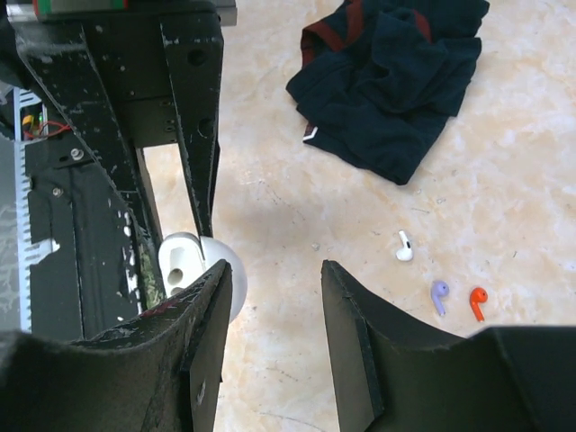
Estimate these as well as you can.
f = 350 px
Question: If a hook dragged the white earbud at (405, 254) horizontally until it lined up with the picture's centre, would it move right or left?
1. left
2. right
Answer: 1

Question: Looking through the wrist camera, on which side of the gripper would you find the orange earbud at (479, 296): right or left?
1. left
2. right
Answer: 2

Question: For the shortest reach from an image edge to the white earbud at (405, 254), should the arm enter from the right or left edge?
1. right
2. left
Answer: 1

